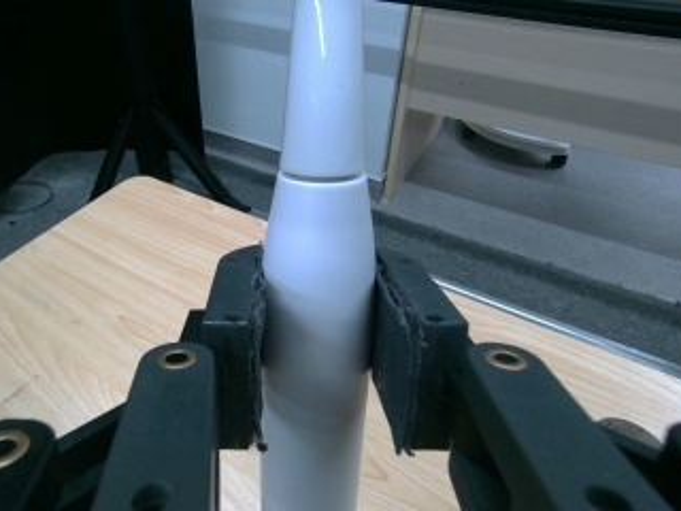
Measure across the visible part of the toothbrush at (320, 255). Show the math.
Actual size ≈ 2.2 cm
Endpoints: (262, 255), (375, 256)
Size in pixels = √((375 - 262)² + (256 - 255)²) = 113 px
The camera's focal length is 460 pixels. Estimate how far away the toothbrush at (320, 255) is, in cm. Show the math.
Distance = focal length × actual size / size in pixels = 460 × 2.2 / 113 = 9.0 cm
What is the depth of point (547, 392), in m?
0.06
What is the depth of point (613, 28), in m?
0.71
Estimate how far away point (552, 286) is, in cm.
119.2
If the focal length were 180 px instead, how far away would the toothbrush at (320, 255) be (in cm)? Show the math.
Distance = focal length × actual size / size in pixels = 180 × 2.2 / 113 = 3.5 cm
